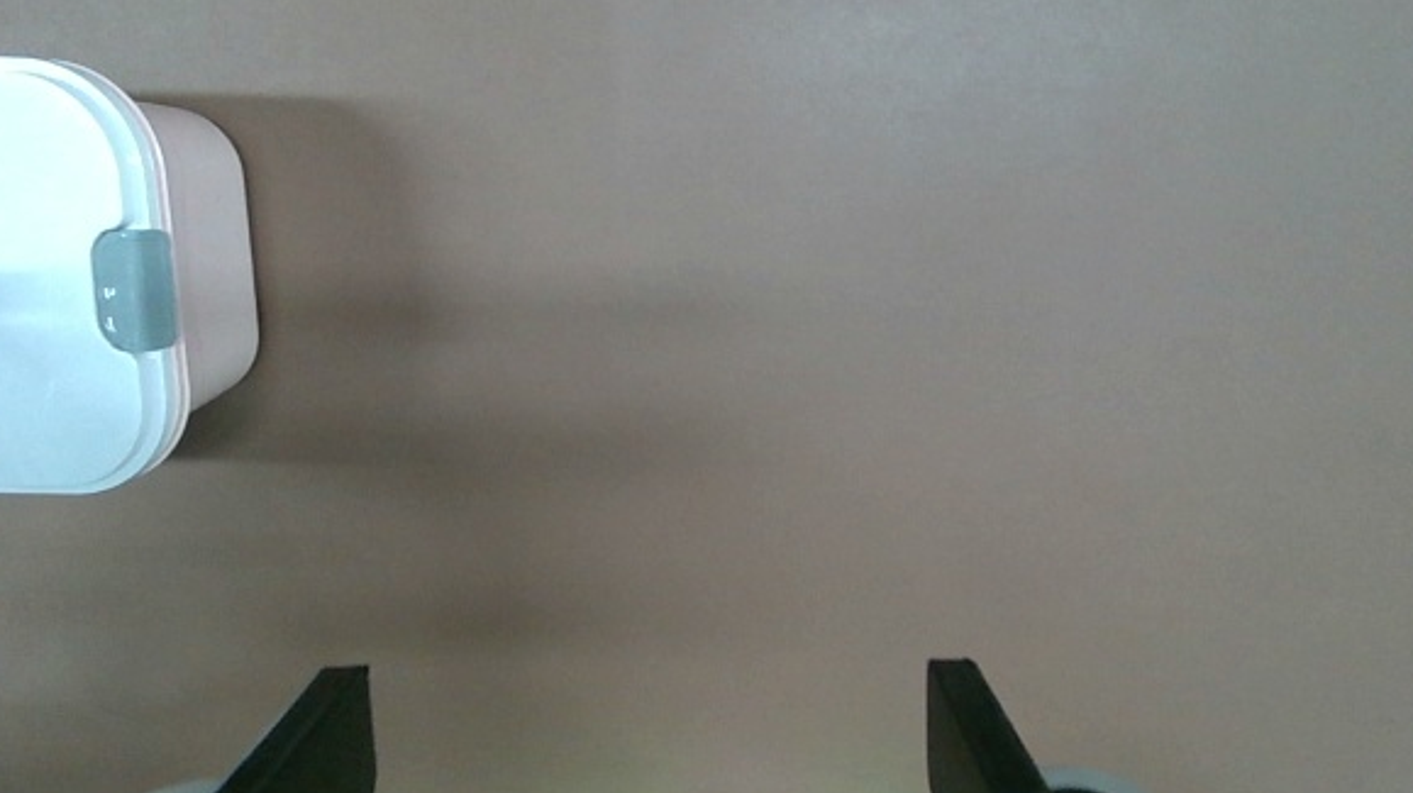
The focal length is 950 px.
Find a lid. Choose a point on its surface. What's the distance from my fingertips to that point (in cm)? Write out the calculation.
Where the fingertips would meet: at (651, 679), depth ≈ 16.4 cm
Lid: at (54, 345), depth ≈ 50.7 cm
Ahead = object depth - fingertip depth = 50.7 - 16.4 = 34.3 cm
Right of the fingertips ≈ -34.7 cm
Down from the fingertips ≈ -5.5 cm
Straight-line distance = sqrt(ahead^2 + right^2 + down^2) = sqrt(34.3^2 + (-34.7)^2 + (-5.5)^2) = 49.1 cm
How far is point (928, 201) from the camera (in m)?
0.623
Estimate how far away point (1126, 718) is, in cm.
68.7
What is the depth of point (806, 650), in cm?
69.2
